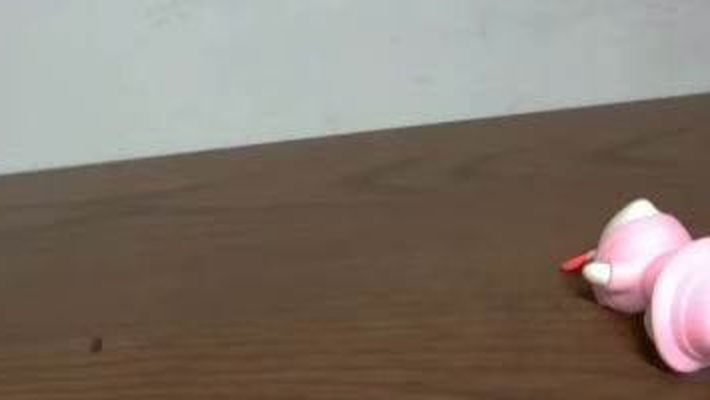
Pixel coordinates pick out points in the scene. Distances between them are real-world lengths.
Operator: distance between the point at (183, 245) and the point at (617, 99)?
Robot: 0.403 metres
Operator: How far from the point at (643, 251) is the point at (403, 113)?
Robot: 0.319 metres
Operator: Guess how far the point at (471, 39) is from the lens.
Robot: 0.574 metres
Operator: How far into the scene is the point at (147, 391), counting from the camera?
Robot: 0.356 metres
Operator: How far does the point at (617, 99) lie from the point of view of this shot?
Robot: 0.594 metres
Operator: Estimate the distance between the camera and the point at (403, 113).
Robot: 0.612 metres
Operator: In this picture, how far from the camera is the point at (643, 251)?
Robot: 0.329 metres
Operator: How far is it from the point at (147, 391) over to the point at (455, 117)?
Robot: 0.376 metres
